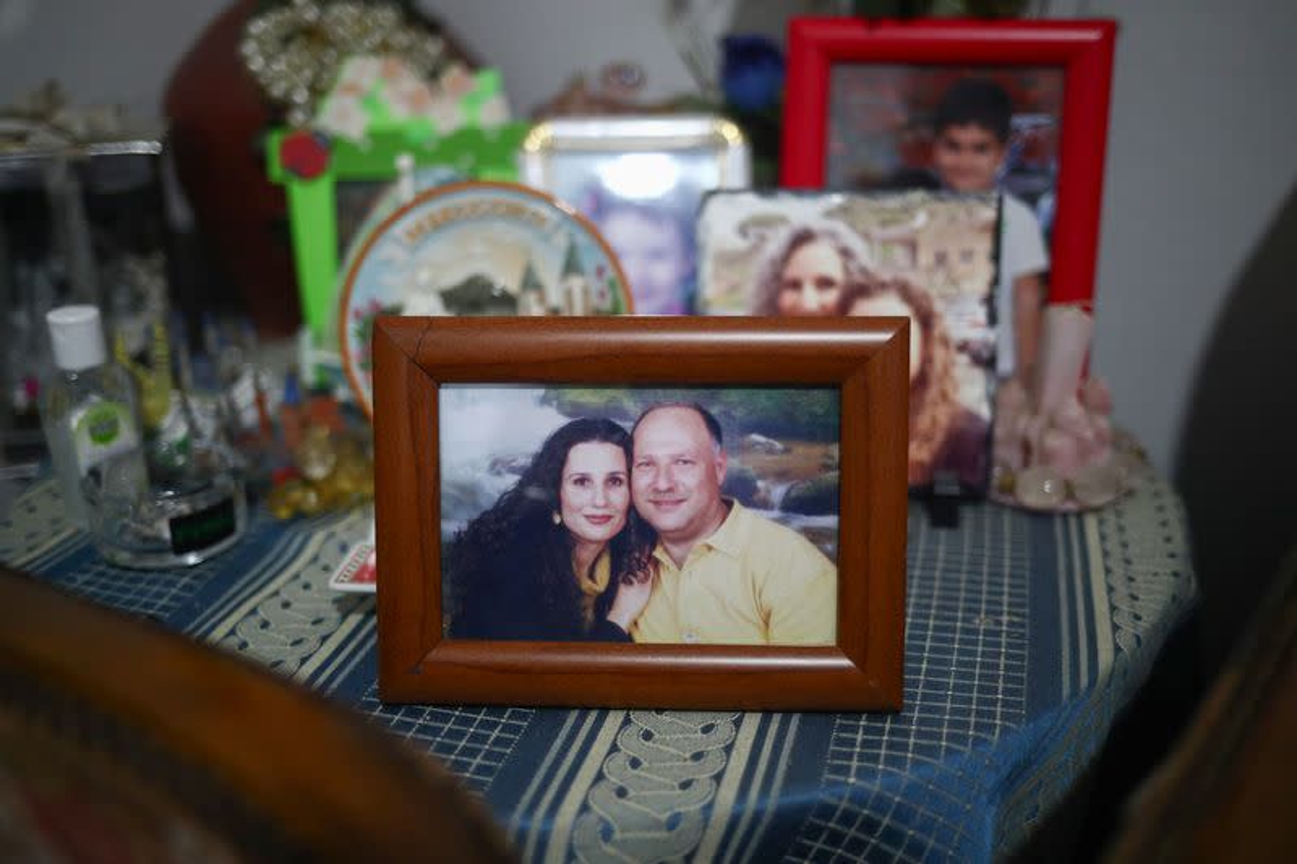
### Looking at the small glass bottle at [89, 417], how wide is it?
4.0 cm

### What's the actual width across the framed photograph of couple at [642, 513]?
I'd say 19.4 cm.

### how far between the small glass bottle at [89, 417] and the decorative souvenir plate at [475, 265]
Looks like 18.1 cm.

